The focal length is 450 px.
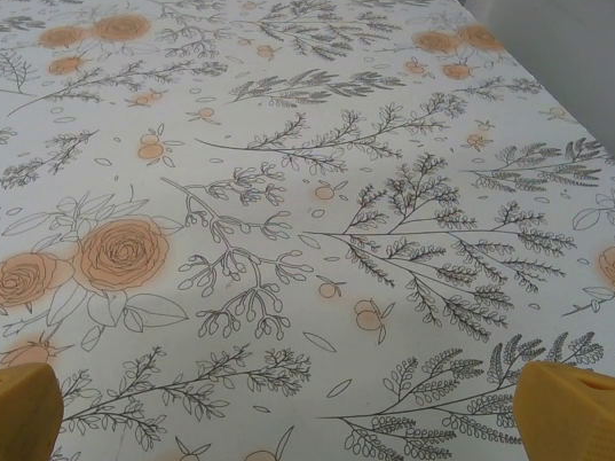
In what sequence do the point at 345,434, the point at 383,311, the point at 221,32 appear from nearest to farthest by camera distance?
the point at 345,434, the point at 383,311, the point at 221,32

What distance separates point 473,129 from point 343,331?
0.153 m

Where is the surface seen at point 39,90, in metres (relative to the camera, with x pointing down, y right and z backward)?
(-0.085, -0.162, -0.261)

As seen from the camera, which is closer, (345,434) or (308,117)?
(345,434)

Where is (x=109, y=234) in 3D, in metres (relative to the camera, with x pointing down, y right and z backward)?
(0.002, -0.089, -0.198)

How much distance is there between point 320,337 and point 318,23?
0.250m

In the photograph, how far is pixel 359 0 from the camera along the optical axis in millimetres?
359

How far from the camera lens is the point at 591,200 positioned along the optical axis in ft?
0.755

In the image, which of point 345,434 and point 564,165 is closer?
point 345,434

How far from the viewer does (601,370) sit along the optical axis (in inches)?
6.80

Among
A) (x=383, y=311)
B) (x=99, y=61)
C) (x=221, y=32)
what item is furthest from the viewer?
(x=221, y=32)

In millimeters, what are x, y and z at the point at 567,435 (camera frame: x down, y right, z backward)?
(36, 45, -81)

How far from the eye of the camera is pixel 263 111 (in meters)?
0.260

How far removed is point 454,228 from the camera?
0.212 metres

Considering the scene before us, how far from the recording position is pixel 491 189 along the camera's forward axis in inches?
9.08

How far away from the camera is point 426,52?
31.3cm

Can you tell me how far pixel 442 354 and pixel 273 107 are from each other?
0.544 ft

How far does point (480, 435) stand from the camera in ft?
0.509

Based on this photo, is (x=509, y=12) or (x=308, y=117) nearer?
(x=308, y=117)

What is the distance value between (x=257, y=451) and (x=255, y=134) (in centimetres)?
16.0

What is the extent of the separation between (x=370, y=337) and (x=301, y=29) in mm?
241

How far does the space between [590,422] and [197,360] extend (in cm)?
12.5

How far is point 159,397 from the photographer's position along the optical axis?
0.155 meters
